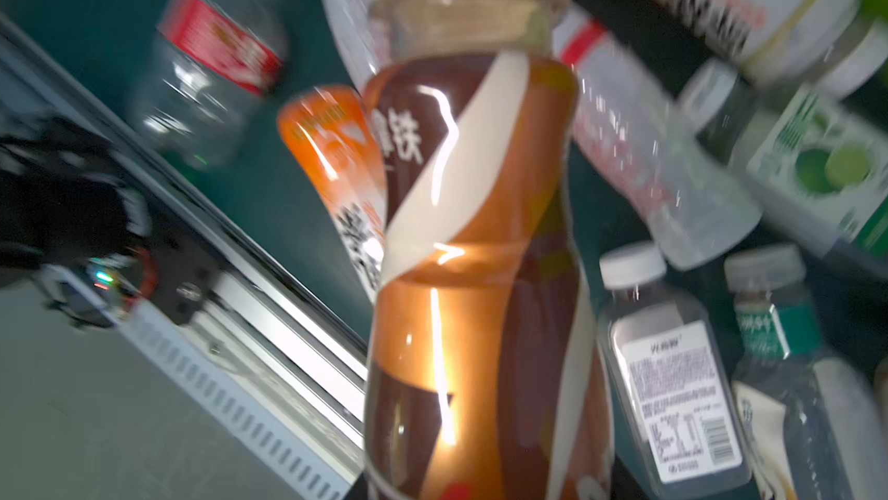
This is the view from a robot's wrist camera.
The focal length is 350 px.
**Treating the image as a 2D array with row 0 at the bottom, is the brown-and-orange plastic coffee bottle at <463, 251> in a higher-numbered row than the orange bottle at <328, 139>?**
No

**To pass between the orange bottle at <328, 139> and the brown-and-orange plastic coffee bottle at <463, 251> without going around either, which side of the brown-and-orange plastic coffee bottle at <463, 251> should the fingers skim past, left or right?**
Left

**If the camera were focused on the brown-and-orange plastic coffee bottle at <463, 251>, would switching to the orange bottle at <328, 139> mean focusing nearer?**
No

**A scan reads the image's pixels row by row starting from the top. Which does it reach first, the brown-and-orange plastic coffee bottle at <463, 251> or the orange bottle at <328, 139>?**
The orange bottle

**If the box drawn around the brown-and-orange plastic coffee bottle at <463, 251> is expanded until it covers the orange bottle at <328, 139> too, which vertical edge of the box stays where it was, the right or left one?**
Right

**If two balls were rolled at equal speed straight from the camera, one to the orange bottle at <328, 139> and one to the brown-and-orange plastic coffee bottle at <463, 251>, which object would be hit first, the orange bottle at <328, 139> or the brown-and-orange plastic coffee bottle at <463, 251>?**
The brown-and-orange plastic coffee bottle

